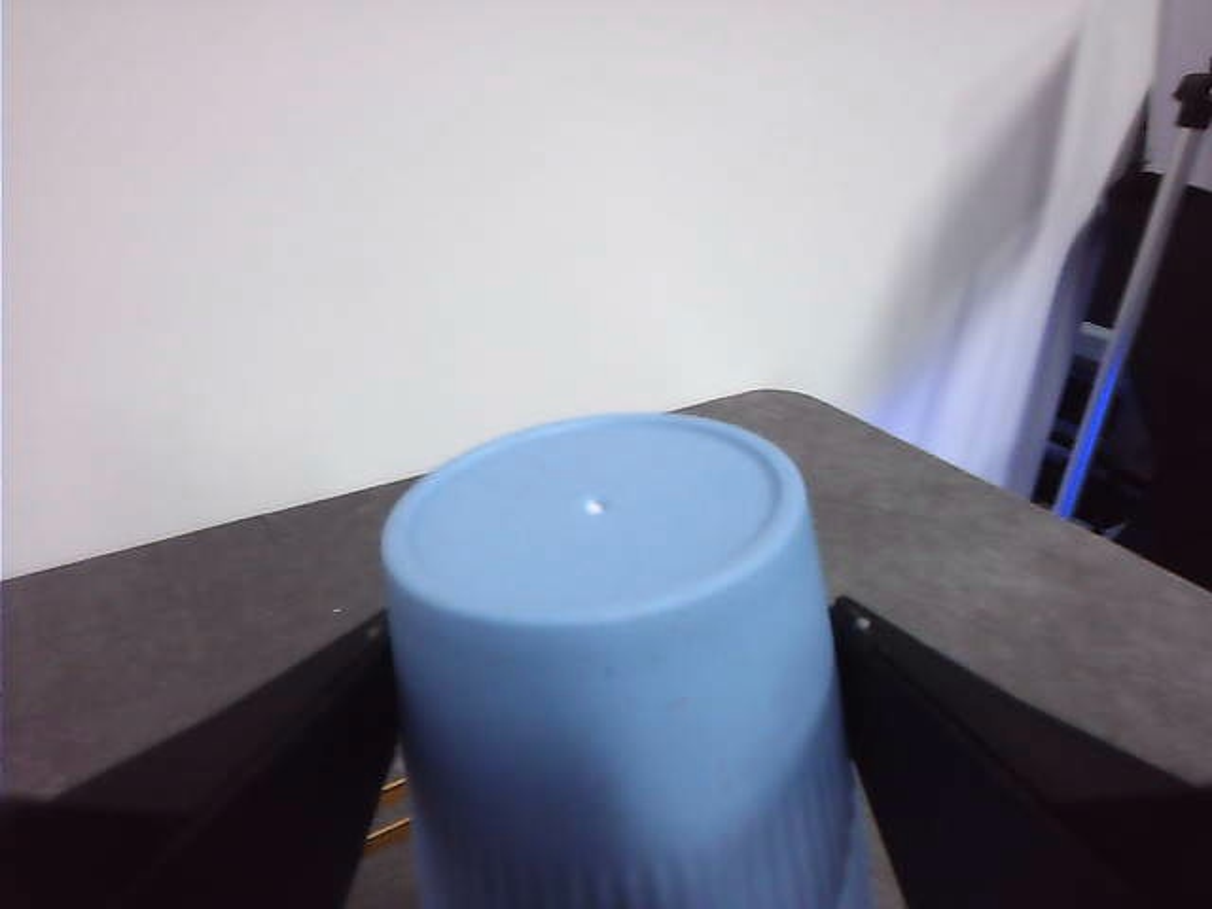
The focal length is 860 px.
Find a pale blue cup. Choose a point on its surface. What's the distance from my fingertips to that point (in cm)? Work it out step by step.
Where the fingertips would meet: pixel (619, 629), depth ~ 13.3 cm
Pale blue cup: pixel (612, 644), depth ~ 9.1 cm
Ahead = object depth - fingertip depth = 9.1 - 13.3 = -4.2 cm
Right of the fingertips ~ -0.1 cm
Down from the fingertips ~ -0.7 cm
Distance = sqrt(ahead**2 + right**2 + down**2) = sqrt((-4.2)**2 + (-0.1)**2 + (-0.7)**2) = 4.3 cm
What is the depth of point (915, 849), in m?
0.104
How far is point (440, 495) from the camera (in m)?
0.114
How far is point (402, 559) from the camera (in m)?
0.103
